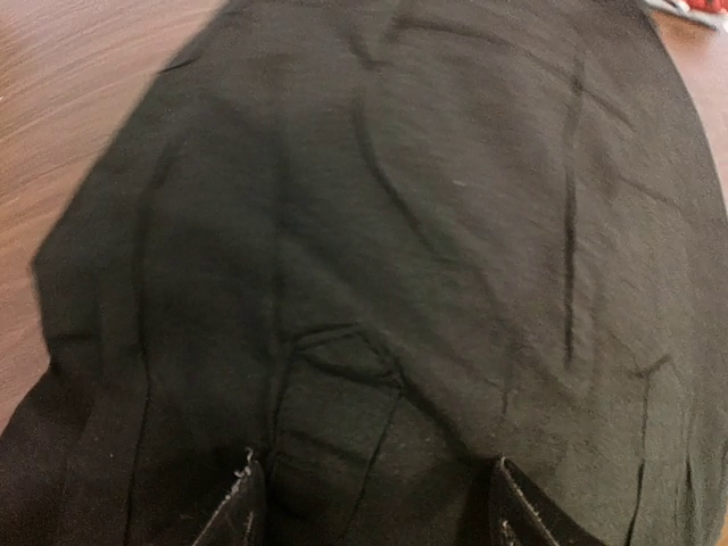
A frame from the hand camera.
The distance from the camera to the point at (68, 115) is 0.124 m.
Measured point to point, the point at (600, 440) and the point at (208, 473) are 0.121 m apart.
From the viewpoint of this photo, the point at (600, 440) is 0.103 m away.
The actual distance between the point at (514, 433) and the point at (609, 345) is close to 0.046 m.
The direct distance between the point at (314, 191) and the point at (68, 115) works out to 0.128 m.
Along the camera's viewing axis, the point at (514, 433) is 0.102 m out.
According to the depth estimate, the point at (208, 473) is 0.093 m from the camera.
